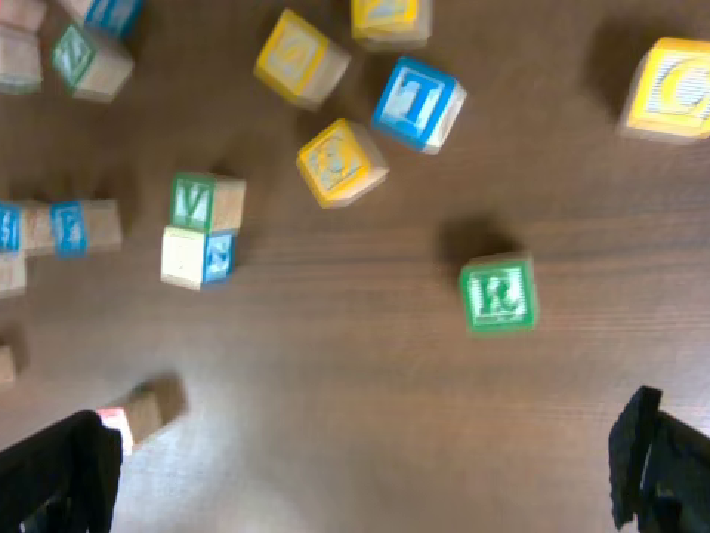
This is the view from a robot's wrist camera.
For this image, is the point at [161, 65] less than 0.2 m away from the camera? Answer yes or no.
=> No.
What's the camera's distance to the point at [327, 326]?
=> 0.290 m.
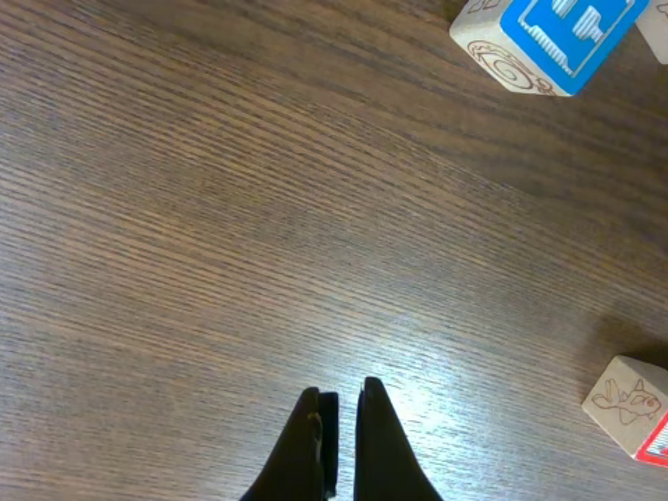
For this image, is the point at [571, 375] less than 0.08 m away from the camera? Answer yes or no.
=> No.
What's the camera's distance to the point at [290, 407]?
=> 0.175 m.
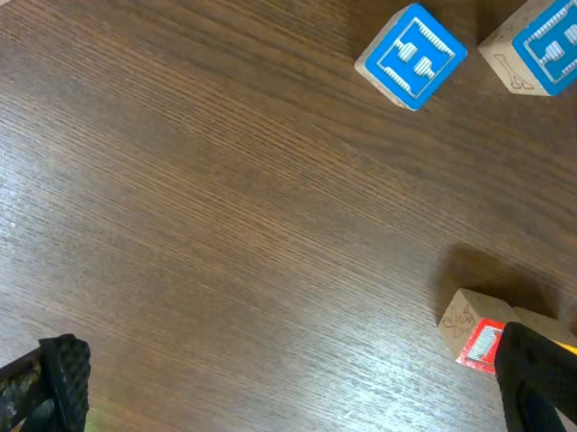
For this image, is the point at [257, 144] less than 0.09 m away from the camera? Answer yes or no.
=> No.
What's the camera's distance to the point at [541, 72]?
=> 0.155 m.
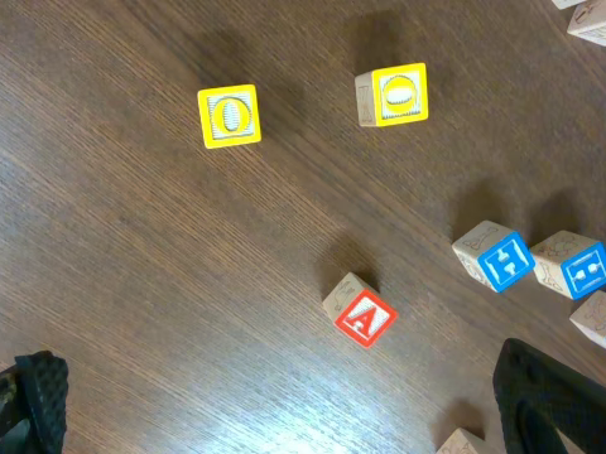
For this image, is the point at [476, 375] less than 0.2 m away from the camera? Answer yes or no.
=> No.
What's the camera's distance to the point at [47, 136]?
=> 0.226 m.
